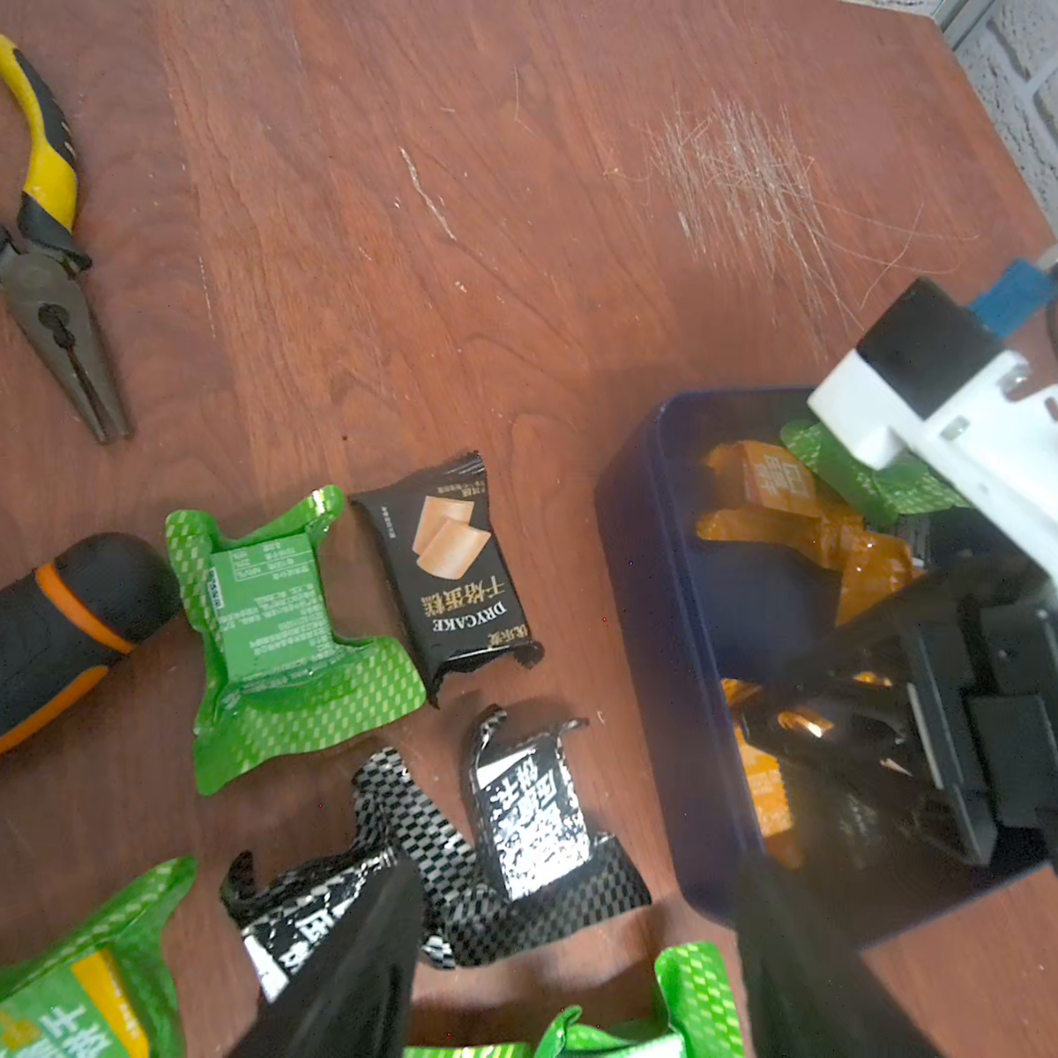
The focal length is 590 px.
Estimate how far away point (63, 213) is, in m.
0.22
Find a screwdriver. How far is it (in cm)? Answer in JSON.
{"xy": [17, 659], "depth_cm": 15.7}
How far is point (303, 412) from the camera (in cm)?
23.6
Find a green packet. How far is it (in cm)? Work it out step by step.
Position in the image: (305, 689)
Edges: (233, 539), (316, 751)
Size in the image = √((316 − 233)² + (751 − 539)²) = 228 px
Actual size ≈ 7.1 cm
Depth = focal length × actual size / size in the image = 590 × 7.1 / 228 = 18.4 cm
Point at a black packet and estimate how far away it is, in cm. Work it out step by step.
Position in the image: (464, 611)
Edges: (414, 473), (486, 663)
Size in the image = √((486 − 414)² + (663 − 473)²) = 203 px
Actual size ≈ 7.5 cm
Depth = focal length × actual size / size in the image = 590 × 7.5 / 203 = 21.8 cm
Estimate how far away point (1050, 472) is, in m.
0.15
